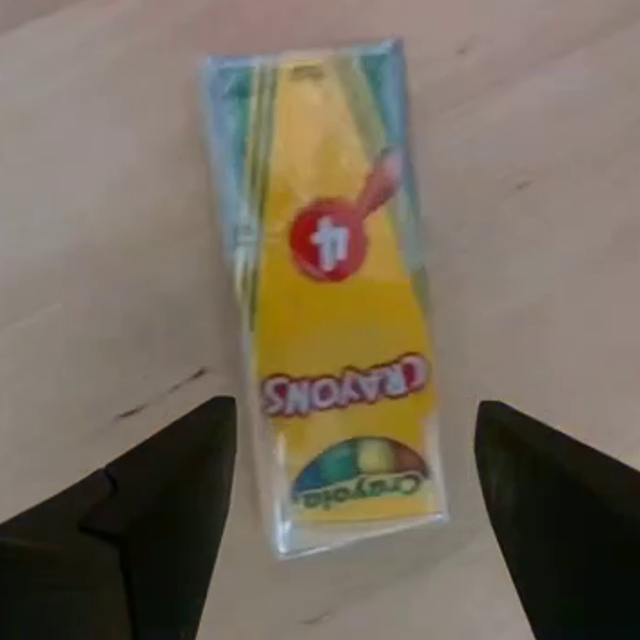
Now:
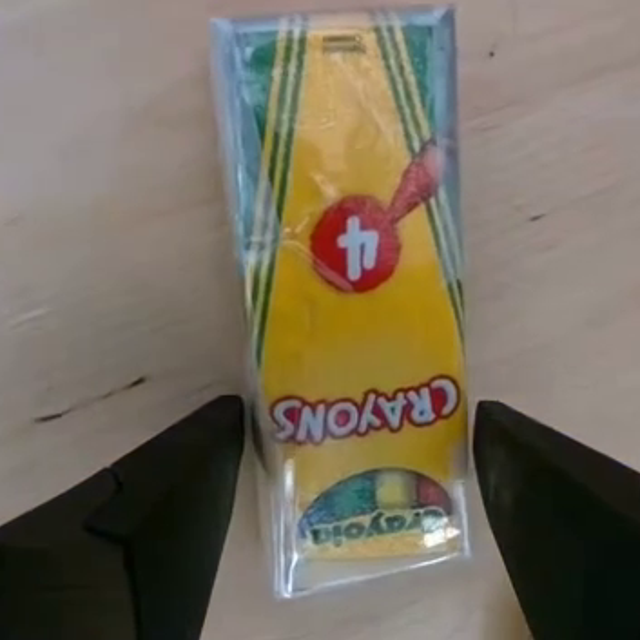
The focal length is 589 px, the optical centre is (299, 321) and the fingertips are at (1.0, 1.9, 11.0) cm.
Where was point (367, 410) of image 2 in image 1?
[346, 385]
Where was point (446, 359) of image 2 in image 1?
[414, 338]
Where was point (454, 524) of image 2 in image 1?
[432, 488]
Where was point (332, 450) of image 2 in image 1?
[317, 422]
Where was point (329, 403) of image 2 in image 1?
[312, 379]
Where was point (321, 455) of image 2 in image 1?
[308, 427]
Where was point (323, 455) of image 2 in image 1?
[309, 427]
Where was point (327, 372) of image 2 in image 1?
[309, 352]
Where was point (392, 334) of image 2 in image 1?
[370, 317]
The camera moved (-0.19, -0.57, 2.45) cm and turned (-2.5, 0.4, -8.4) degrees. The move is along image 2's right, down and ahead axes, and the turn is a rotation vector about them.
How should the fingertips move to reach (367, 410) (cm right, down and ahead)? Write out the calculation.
In image 1: (346, 385)
Lens distortion: small
With the camera's turn undone = (346, 385) rotated by (2.5, -0.4, 8.4) degrees = (334, 365)
Shift in y = 365 − 410 = -45 px
Pixels from centre = 365 − 321 = 44 px
Depth = (focal length × move down − pixels from centre × move ahead) / shift = (589 × (-0.57) − 44 × 2.45) / (-45) = (-335.73 − 107.8) / (-45) = -443.53 / (-45) = 9.9 cm
Right of the camera = (x − centre x) × depth / focal length = (367 − 299) × 9.9 / 589 = 1.1 cm
Down from the camera = (y − centre y) × depth / focal length = (410 − 321) × 9.9 / 589 = 1.5 cm
Offset = (right, down, depth) − fingertips = (1.1, 1.5, 9.9) − (1.0, 1.9, 11.0) = (0.1, -0.4, -1.1) cm
If I closed now, would that point be between the fingertips? yes
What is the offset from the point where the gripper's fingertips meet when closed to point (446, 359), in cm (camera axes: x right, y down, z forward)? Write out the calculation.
In image 1: (414, 338)
Lens distortion: small
With the camera's turn undone = (414, 338) rotated by (2.5, -0.4, 8.4) degrees = (408, 329)
Shift in x = 408 − 446 = -38 px
Pixels from centre = 408 − 299 = 109 px
Depth = (focal length × move right − pixels from centre × move ahead) / shift = (589 × (-0.19) − 109 × 2.45) / (-38) = (-111.91 − 267.05) / (-38) = -378.96 / (-38) = 10.0 cm
Right of the camera = (x − centre x) × depth / focal length = (446 − 299) × 10.0 / 589 = 2.5 cm
Down from the camera = (y − centre y) × depth / focal length = (359 − 321) × 10.0 / 589 = 0.6 cm
Offset = (right, down, depth) − fingertips = (2.5, 0.6, 10.0) − (1.0, 1.9, 11.0) = (1.5, -1.3, -1.0) cm
If I closed now, would that point be between the fingertips? maybe
